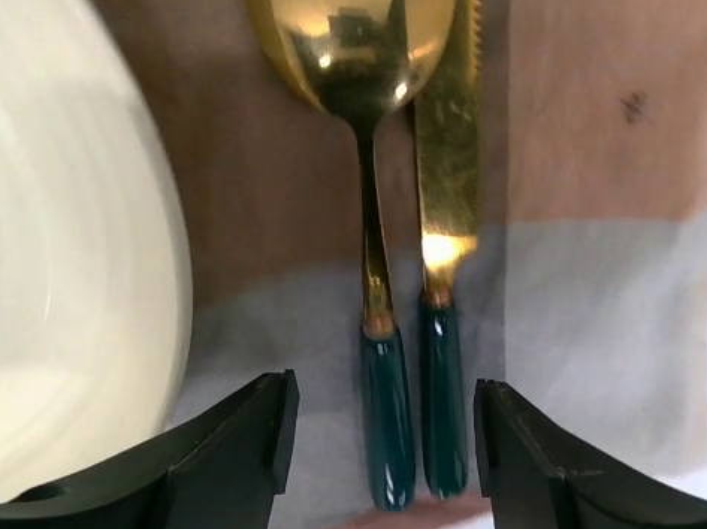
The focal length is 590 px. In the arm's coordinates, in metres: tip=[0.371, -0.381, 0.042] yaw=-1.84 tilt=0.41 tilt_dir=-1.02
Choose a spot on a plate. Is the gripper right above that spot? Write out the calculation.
Plate: pixel (62, 289)
Going straight down, the gripper lands at: (369, 361)
Offset right in the image ~ -0.068 m
Offset up in the image ~ 0.032 m
Image right, in the arm's axes = (cos(yaw), sin(yaw)) = (cos(-1.84), sin(-1.84)) = (-0.266, -0.964)
Image up, in the arm's axes = (-sin(yaw), cos(yaw)) = (0.964, -0.266)
Move = offset right * image right + offset up * image up = -0.068 * (-0.266, -0.964) + 0.032 * (0.964, -0.266) = (0.049, 0.057) m
Target = tip + move = (0.371, -0.381) + (0.049, 0.057) = (0.420, -0.324) m
Length of the move = sqrt(0.049**2 + 0.057**2) = 0.075 m
Lined up (within 0.02 m)? 0.075 >= 0.02, so no
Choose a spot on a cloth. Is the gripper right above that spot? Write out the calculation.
Cloth: pixel (630, 69)
Going straight down, the gripper lands at: (369, 361)
Offset right in the image ~ 0.061 m
Offset up in the image ~ 0.073 m
Image right, in the arm's axes = (cos(yaw), sin(yaw)) = (cos(-1.84), sin(-1.84)) = (-0.266, -0.964)
Image up, in the arm's axes = (-sin(yaw), cos(yaw)) = (0.964, -0.266)
Move = offset right * image right + offset up * image up = 0.061 * (-0.266, -0.964) + 0.073 * (0.964, -0.266) = (0.054, -0.078) m
Target = tip + move = (0.371, -0.381) + (0.054, -0.078) = (0.425, -0.459) m
Length of the move = sqrt(0.054**2 + (-0.078)**2) = 0.095 m
Lined up (within 0.02 m)? 0.095 >= 0.02, so no
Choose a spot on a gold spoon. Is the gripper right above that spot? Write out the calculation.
Gold spoon: pixel (353, 32)
Going straight down, the gripper lands at: (369, 361)
Offset right in the image ~ -0.002 m
Offset up in the image ~ 0.082 m
Image right, in the arm's axes = (cos(yaw), sin(yaw)) = (cos(-1.84), sin(-1.84)) = (-0.266, -0.964)
Image up, in the arm's axes = (-sin(yaw), cos(yaw)) = (0.964, -0.266)
Move = offset right * image right + offset up * image up = -0.002 * (-0.266, -0.964) + 0.082 * (0.964, -0.266) = (0.080, -0.020) m
Target = tip + move = (0.371, -0.381) + (0.080, -0.020) = (0.451, -0.401) m
Length of the move = sqrt(0.080**2 + (-0.020)**2) = 0.082 m
Lined up (within 0.02 m)? 0.082 >= 0.02, so no
